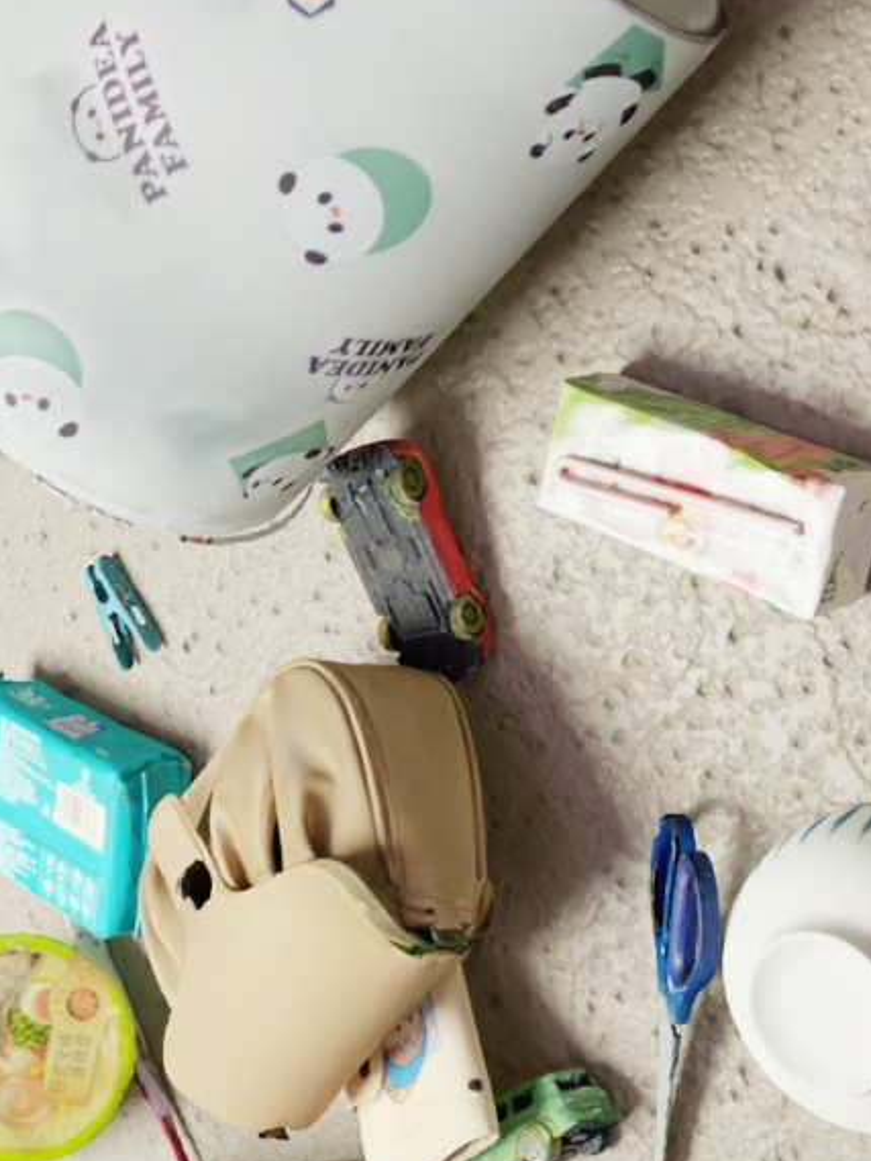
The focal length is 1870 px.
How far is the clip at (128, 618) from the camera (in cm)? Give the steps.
Edge pixels: (98, 556), (150, 653)
Actual size ≈ 5.3 cm
Size in pixels = √((150 - 98)² + (653 - 556)²) = 110 px
Distance = focal length × actual size / size in pixels = 1870 × 5.3 / 110 = 90.1 cm
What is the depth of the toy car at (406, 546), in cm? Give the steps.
Edge pixels: (356, 447), (463, 680)
Actual size ≈ 10.6 cm
Size in pixels = √((463 - 356)² + (680 - 447)²) = 256 px
Distance = focal length × actual size / size in pixels = 1870 × 10.6 / 256 = 77.4 cm
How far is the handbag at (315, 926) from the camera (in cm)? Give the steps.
Edge pixels: (309, 659), (309, 1127)
Actual size ≈ 19.5 cm
Size in pixels = 1127 - 659 = 468 px
Distance = focal length × actual size / size in pixels = 1870 × 19.5 / 468 = 77.9 cm
